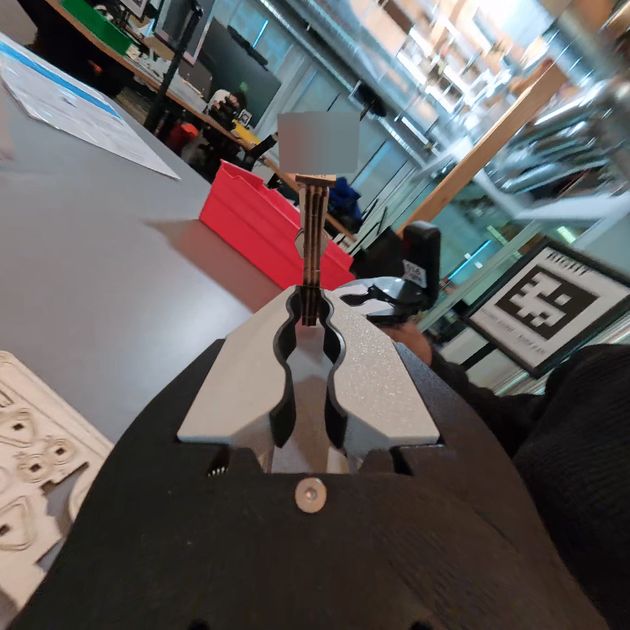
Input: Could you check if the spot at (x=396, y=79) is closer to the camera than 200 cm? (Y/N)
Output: N
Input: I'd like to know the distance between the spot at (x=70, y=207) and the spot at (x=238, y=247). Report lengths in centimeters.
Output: About 22.8 cm
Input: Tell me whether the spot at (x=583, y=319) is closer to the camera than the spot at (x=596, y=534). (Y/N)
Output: N
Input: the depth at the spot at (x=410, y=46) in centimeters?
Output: About 359.8 cm
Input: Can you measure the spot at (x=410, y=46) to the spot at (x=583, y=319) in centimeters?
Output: About 475.3 cm
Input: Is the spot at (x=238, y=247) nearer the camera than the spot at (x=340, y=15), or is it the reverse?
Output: The spot at (x=238, y=247)
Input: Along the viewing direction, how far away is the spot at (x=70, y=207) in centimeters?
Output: About 25.8 cm
